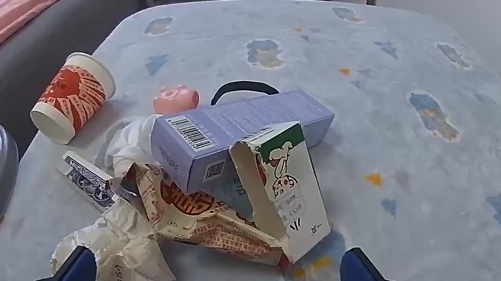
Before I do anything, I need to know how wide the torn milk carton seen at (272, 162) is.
4.3 cm
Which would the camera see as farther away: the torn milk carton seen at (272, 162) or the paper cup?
the paper cup
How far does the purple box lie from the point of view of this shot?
17.5 cm
